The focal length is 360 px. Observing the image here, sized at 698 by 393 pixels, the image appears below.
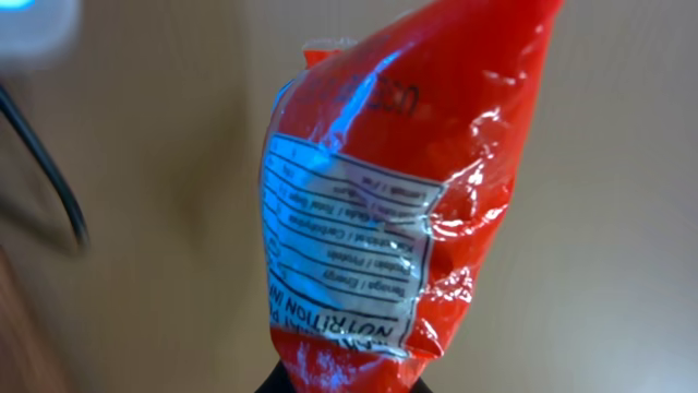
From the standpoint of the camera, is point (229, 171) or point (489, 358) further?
point (489, 358)

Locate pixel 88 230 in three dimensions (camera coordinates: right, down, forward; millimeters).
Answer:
(-131, 18, 179)

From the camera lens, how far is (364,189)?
0.06m

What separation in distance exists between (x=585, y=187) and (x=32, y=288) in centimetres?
31.1

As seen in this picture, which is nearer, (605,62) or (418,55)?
(418,55)

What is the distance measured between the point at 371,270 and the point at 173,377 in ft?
0.74

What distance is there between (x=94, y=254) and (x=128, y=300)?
1.30 inches

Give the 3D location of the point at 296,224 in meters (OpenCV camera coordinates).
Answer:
(-0.009, 0.005, 0.067)

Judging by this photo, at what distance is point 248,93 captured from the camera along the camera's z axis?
0.16 meters

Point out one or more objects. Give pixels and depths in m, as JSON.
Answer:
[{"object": "red pouch", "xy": [371, 218], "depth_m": 0.064}]

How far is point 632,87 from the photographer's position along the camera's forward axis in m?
0.18

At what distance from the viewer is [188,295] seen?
8.00 inches

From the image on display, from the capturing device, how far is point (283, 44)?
0.15 metres

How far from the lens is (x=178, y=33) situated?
14.6 cm

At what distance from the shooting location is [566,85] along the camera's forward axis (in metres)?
0.17

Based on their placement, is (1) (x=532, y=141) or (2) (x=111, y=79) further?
(1) (x=532, y=141)

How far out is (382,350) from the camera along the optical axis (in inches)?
2.60
